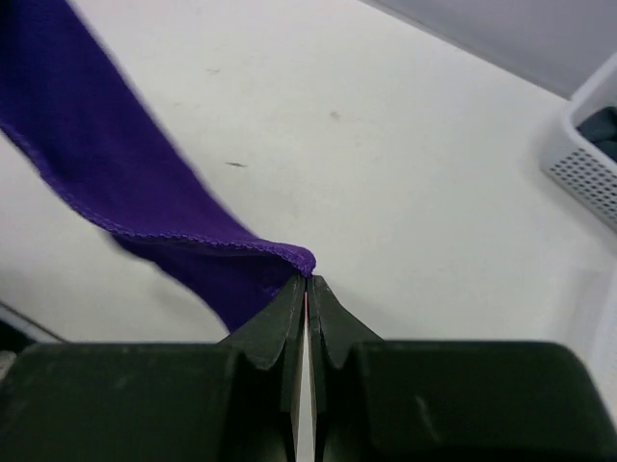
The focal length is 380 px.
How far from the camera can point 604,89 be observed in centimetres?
56.7

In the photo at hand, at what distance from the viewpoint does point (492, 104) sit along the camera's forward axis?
2.024 ft

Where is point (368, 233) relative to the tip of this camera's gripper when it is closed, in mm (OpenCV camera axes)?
(85, -14, 352)

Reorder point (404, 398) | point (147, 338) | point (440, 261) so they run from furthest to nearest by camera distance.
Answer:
point (440, 261)
point (147, 338)
point (404, 398)

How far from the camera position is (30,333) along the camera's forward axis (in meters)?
0.41

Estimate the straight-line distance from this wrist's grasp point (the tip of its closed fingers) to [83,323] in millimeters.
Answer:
372

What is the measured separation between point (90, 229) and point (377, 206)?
0.37 meters

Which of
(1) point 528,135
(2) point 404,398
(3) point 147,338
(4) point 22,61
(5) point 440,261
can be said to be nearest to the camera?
(2) point 404,398

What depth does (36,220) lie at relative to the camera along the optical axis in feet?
1.50

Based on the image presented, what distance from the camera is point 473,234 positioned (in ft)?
1.71

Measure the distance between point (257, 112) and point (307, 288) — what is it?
0.47m

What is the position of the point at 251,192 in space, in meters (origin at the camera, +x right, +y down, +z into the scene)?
(-0.073, -0.048, 0.499)

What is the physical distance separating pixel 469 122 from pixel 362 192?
228 millimetres

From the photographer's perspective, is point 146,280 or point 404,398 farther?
point 146,280

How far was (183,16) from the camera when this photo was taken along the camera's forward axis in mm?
610

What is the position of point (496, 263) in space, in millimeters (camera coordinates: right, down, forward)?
(256, 45, 507)

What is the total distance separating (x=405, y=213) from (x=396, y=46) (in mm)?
314

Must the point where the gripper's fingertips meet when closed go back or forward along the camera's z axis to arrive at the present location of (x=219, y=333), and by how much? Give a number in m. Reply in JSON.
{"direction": "forward", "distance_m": 0.278}

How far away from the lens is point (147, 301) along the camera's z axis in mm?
429

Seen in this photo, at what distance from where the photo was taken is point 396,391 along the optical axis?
0.100 feet

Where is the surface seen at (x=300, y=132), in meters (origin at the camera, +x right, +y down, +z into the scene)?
(-0.009, -0.141, 0.548)

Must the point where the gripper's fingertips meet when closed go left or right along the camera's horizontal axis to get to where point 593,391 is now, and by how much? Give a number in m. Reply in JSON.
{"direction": "right", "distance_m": 0.026}

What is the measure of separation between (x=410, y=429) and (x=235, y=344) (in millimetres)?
56

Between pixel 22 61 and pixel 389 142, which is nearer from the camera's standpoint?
pixel 22 61

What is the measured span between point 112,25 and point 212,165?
30.4 centimetres

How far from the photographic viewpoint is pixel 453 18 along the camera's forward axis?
0.66 m

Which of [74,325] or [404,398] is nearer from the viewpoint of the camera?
[404,398]
